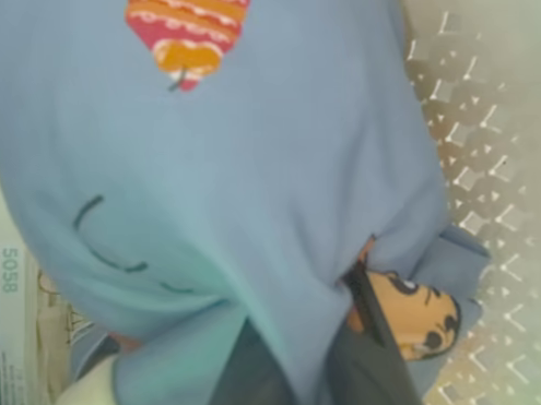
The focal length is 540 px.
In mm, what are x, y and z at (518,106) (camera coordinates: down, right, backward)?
(-21, 55, -114)

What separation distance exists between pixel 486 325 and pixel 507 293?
0.01 metres

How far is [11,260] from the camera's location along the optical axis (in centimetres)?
18.4

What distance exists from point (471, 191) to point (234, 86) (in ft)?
0.25

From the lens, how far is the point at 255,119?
8.6 centimetres

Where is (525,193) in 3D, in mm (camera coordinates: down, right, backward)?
(-2, 58, -117)

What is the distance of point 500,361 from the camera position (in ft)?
0.41

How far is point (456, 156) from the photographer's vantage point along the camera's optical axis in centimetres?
13.7

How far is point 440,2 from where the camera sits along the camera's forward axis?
0.12 metres

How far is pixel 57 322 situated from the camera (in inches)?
7.34

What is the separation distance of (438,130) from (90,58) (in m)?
0.09

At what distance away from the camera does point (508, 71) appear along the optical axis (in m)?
0.11

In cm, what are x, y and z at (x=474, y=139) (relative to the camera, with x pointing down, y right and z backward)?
(-1.5, 5.0, -12.8)

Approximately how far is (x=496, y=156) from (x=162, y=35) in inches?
3.21

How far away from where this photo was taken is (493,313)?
5.07 inches

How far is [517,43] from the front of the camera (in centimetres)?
10.9
